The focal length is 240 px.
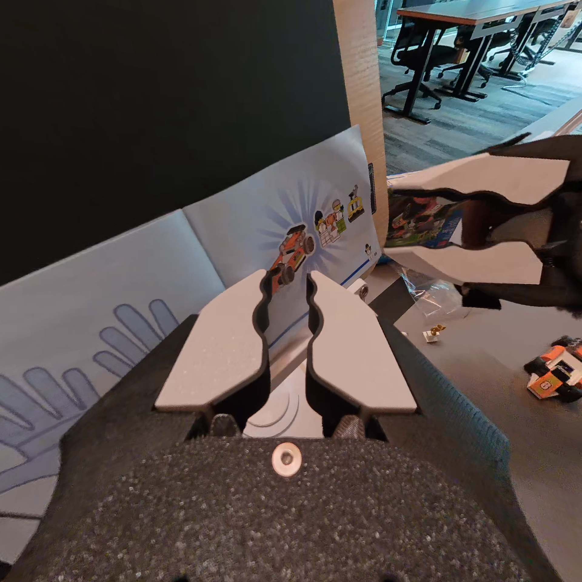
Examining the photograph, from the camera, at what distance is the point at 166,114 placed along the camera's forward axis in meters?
0.097

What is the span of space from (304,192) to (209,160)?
6.0cm

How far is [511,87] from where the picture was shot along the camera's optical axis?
3.263 meters

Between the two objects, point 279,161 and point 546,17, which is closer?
point 279,161

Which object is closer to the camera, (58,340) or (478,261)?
(58,340)

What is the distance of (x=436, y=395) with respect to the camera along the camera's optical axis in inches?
2.61

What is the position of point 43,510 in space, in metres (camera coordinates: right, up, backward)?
(-0.106, -0.094, -0.105)

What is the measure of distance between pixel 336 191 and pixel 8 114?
0.150 m

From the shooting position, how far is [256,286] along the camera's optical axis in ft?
0.361

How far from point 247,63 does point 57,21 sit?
0.067 meters

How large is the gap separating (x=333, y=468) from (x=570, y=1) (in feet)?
16.167

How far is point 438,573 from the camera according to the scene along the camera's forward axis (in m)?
0.037

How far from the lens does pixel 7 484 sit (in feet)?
0.312

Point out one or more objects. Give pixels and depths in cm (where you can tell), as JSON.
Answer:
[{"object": "clear bag", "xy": [431, 292]}, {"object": "counter", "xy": [533, 449], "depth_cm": 27.6}]

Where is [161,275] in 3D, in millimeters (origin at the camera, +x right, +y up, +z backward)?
(-58, 7, -109)

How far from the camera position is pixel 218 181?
0.382 ft

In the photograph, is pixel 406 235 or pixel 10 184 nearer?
pixel 10 184

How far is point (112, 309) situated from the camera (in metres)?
0.101
